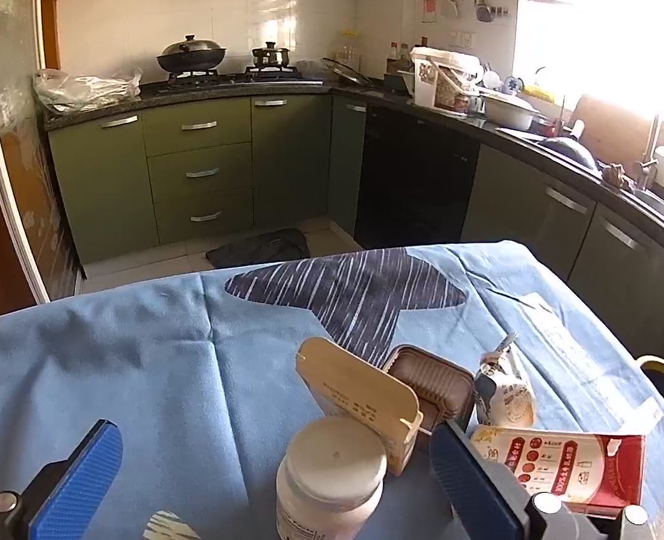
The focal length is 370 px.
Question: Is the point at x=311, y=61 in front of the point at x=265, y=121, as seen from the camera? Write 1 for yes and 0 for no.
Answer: 0

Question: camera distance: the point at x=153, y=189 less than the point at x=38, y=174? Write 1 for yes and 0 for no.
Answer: 0

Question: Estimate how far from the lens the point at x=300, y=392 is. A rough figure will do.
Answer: ~25 cm

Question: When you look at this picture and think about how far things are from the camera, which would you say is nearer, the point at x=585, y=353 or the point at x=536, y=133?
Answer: the point at x=585, y=353

